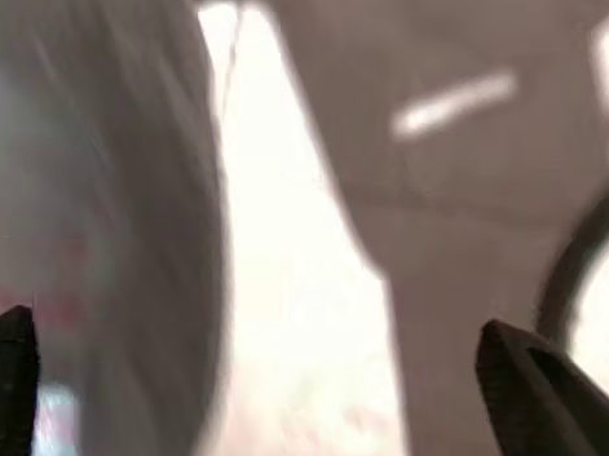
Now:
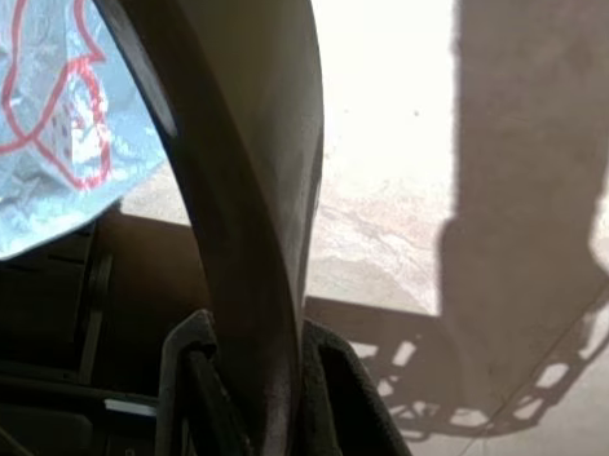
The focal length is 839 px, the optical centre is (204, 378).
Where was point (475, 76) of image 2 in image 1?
[415, 385]
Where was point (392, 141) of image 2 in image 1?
[338, 450]
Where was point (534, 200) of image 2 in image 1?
out of view
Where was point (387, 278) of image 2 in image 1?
out of view
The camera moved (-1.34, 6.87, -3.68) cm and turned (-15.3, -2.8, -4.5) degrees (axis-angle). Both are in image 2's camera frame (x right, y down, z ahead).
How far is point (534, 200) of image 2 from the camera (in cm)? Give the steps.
Match in image 1: out of view, so can't triangulate
Depth by eye ≈ 56.9 cm
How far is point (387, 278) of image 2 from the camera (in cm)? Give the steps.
Match in image 1: out of view, so can't triangulate
Depth by eye ≈ 64.5 cm
